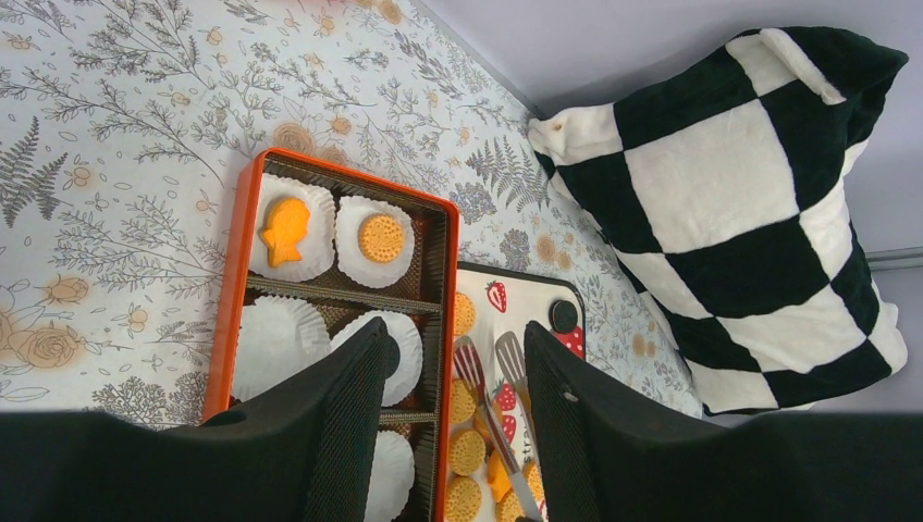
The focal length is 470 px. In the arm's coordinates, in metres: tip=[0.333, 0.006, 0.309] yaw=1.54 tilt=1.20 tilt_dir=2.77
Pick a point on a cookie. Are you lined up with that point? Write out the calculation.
Cookie: pixel (379, 231)
Going straight down, the gripper lands at: (237, 344)
Gap right in the picture ≈ 0.129 m
Gap up in the picture ≈ 0.116 m
Picture right, in the arm's axes = (cos(yaw), sin(yaw)) = (cos(1.54), sin(1.54)) = (0.031, 1.000)
Picture up, in the arm's axes = (-sin(yaw), cos(yaw)) = (-1.000, 0.031)
Move = gap right × picture right + gap up × picture up = 0.129 × (0.031, 1.000) + 0.116 × (-1.000, 0.031) = (-0.112, 0.133) m
New position = tip + move = (0.333, 0.006) + (-0.112, 0.133) = (0.221, 0.139) m
Length of the move = √((-0.112)² + 0.133²) = 0.174 m
Lined up (within 0.02 m)? 0.174 ≥ 0.02, so no
